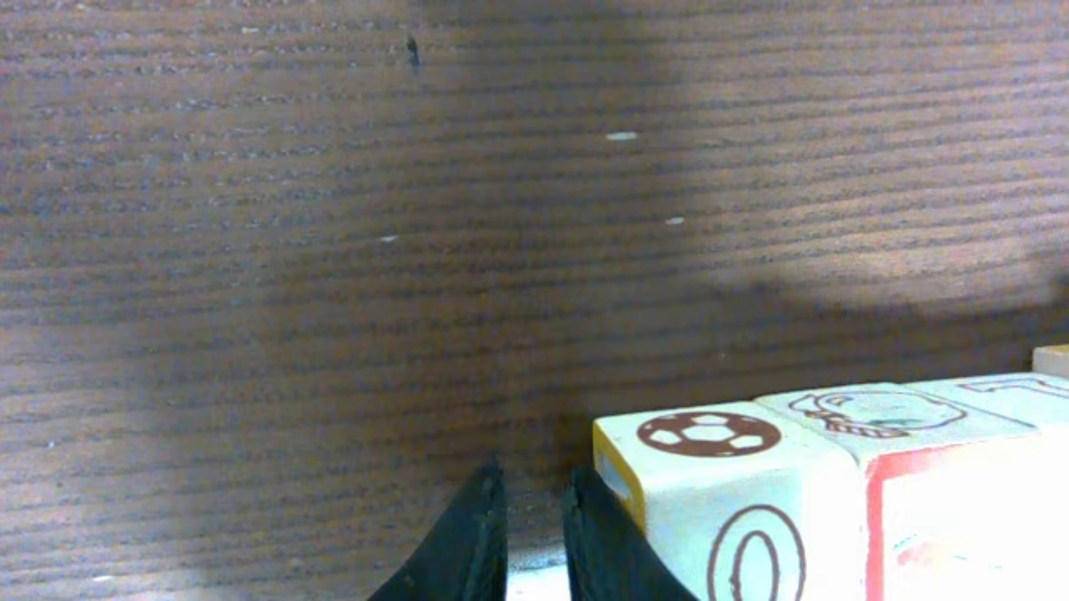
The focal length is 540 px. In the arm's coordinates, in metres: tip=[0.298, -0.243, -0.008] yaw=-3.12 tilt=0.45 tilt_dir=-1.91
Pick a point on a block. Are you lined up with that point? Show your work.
Block: at (737, 486)
Spot straight below the gripper: (530, 487)
Gap right in the picture ≈ 0.024 m
Gap up in the picture ≈ 0.008 m
Picture right, in the arm's axes = (cos(yaw), sin(yaw)) = (cos(-3.12), sin(-3.12)) = (-1.000, -0.022)
Picture up, in the arm's axes = (-sin(yaw), cos(yaw)) = (0.022, -1.000)
Move = gap right · picture right + gap up · picture up = 0.024 · (-1.000, -0.022) + 0.008 · (0.022, -1.000) = (-0.024, -0.009) m
New position = tip + move = (0.298, -0.243) + (-0.024, -0.009) = (0.274, -0.252) m
Distance to move = √((-0.024)² + (-0.009)²) = 0.026 m
Lined up (within 0.02 m)? 0.026 ≥ 0.02, so no
